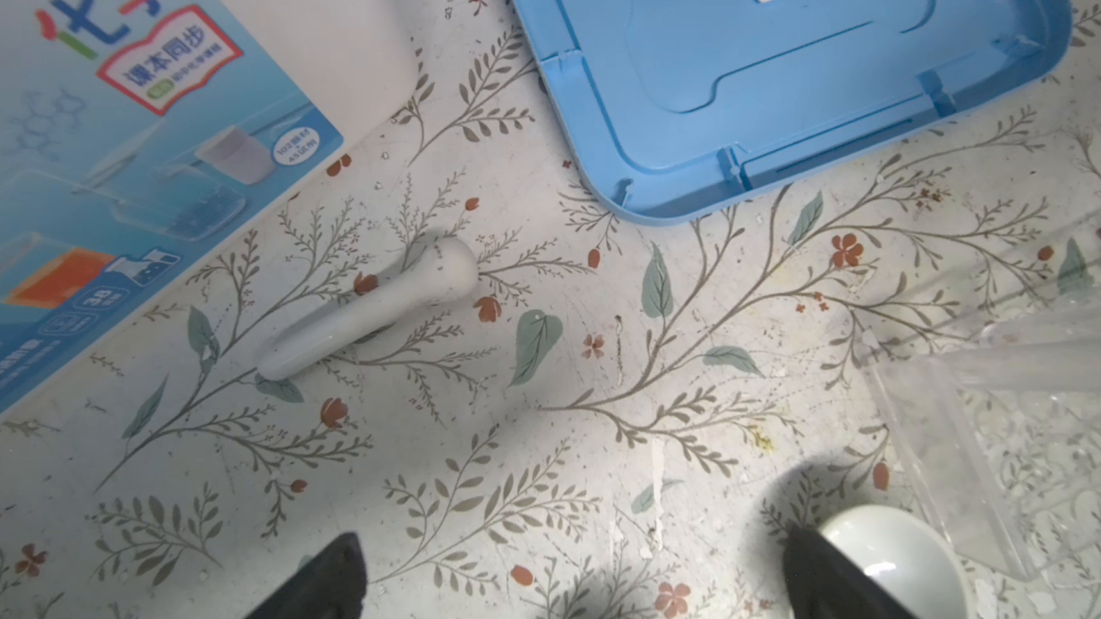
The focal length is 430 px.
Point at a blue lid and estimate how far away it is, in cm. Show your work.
Position in the image: (713, 91)
Opposite edges: (543, 74), (1044, 74)
Size in the image = 1044 - 543 = 501 px
Real size ≈ 23.6 cm
Depth = focal length · real size / size in the image = 430 · 23.6 / 501 = 20.3 cm
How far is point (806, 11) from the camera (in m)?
0.214
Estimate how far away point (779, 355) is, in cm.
19.4
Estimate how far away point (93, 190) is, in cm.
12.5
